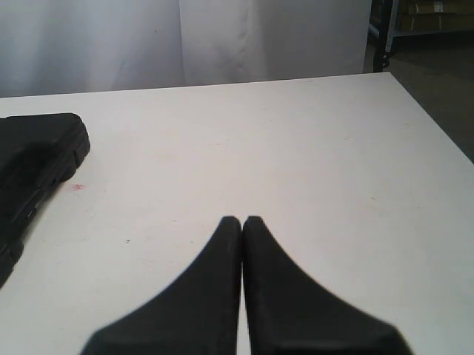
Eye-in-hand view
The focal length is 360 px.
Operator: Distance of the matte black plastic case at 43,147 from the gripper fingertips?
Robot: 15.4 in
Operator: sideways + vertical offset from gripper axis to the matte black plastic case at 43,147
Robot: left 8.9 in / down 2.4 in
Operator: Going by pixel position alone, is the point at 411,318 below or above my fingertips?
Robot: below
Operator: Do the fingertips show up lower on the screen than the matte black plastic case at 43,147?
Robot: yes
